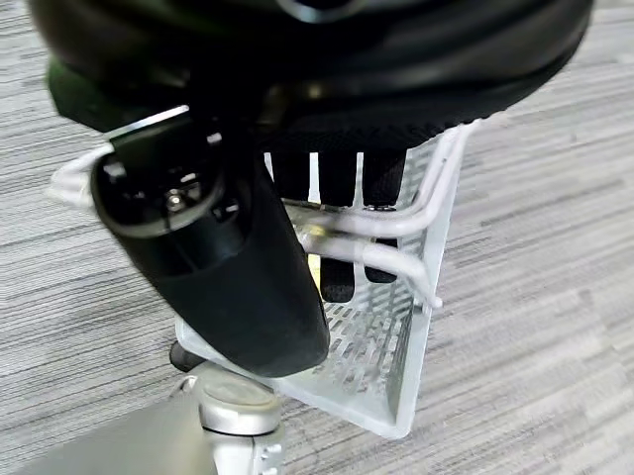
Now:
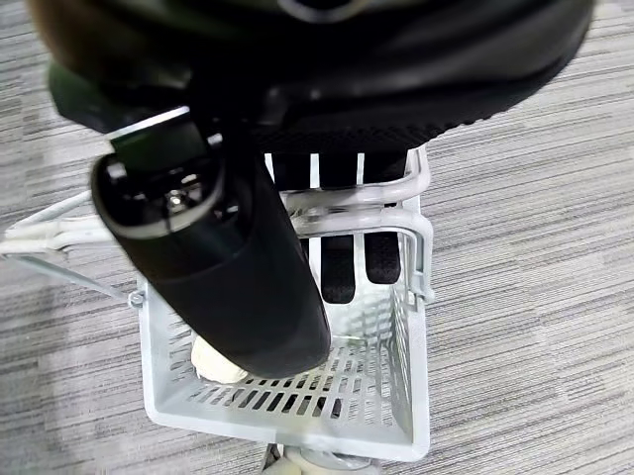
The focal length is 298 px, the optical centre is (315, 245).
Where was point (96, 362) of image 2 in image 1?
out of view
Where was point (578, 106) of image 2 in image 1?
hidden
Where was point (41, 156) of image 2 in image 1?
out of view
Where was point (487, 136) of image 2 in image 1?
hidden
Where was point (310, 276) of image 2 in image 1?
on the gripper
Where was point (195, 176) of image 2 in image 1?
on the gripper
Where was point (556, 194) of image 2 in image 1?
hidden
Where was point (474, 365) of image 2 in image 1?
hidden
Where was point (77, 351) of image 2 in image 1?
out of view
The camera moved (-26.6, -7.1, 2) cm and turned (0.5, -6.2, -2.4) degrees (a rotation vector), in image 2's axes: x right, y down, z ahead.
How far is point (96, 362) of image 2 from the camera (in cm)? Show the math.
Same point in image 1: out of view, so can't triangulate
Estimated depth ≈ 55.8 cm
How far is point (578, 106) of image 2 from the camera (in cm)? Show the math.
Same point in image 1: hidden, so can't triangulate
Estimated depth ≈ 67.6 cm
